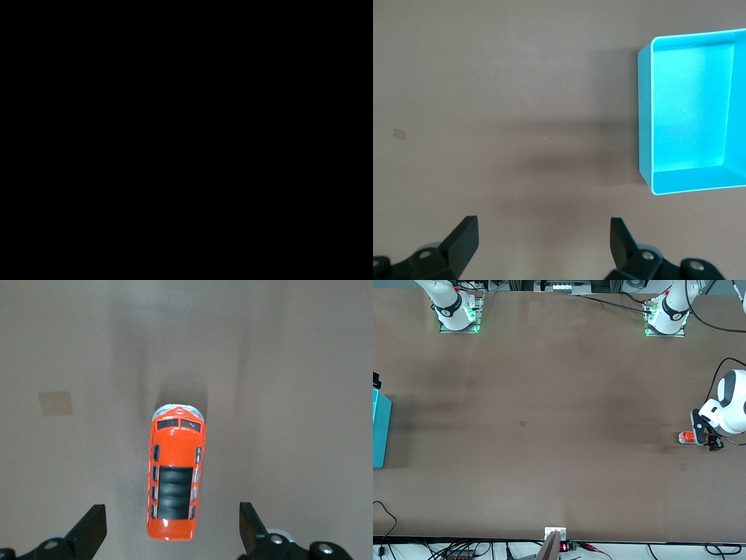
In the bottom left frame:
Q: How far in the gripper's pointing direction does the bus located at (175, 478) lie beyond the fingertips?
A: 0.9 inches
